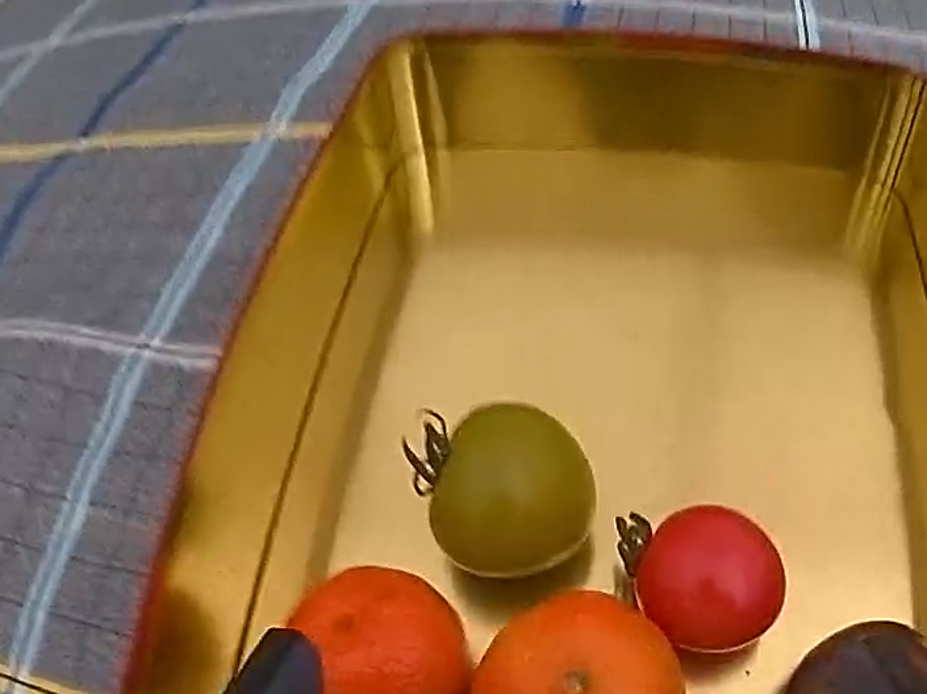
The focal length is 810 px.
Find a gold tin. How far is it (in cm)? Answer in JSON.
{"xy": [681, 100], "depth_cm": 24.5}
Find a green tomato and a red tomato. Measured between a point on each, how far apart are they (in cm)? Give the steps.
Green tomato: at (513, 490), depth ≈ 16.5 cm
Red tomato: at (710, 580), depth ≈ 15.8 cm
Offset across the image ≈ 4.4 cm
Depth offset = 16.5 - 15.8 = 0.7 cm
Distance = sqrt(offset across the image^2 + depth offset^2) = sqrt(4.4^2 + 0.7^2) = 4.5 cm
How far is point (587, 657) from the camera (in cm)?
14.2
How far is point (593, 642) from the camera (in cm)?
14.4
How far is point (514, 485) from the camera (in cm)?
16.5
